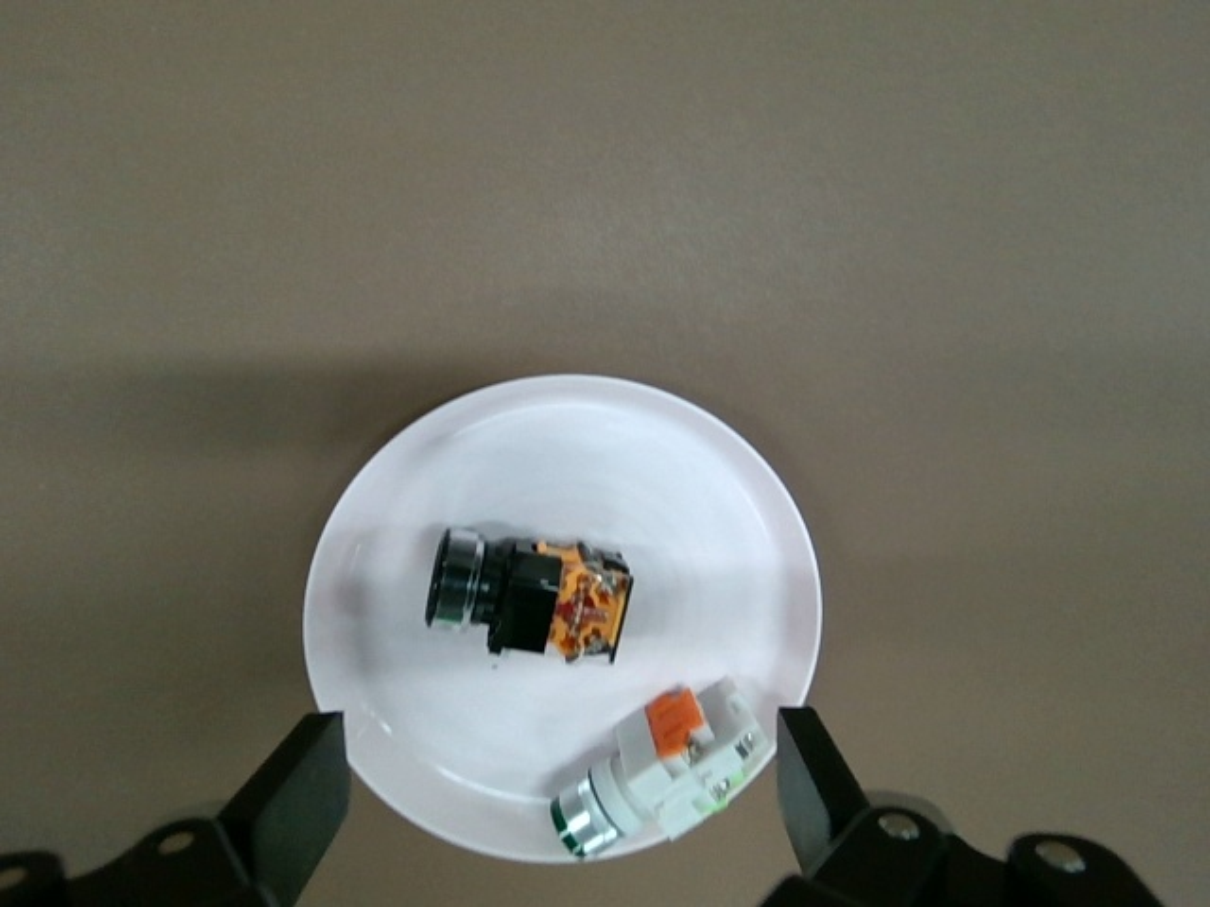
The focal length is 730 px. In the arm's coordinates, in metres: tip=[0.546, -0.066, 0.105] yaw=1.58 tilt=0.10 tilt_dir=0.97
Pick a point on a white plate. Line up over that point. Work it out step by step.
White plate: pixel (467, 737)
Spot straight below the gripper: (554, 595)
Error right in the image ≈ -0.035 m
Error up in the image ≈ -0.067 m
Image right, in the arm's axes = (cos(yaw), sin(yaw)) = (cos(1.58), sin(1.58)) = (-0.009, 1.000)
Image up, in the arm's axes = (-sin(yaw), cos(yaw)) = (-1.000, -0.009)
Move = error right × image right + error up × image up = -0.035 × (-0.009, 1.000) + (-0.067) × (-1.000, -0.009) = (0.067, -0.034) m
Goal = tip + move = (0.546, -0.066) + (0.067, -0.034) = (0.613, -0.100) m
Length of the move = √(0.067² + (-0.034)²) = 0.075 m
Lined up already (within 0.02 m)? 0.075 ≥ 0.02, so no
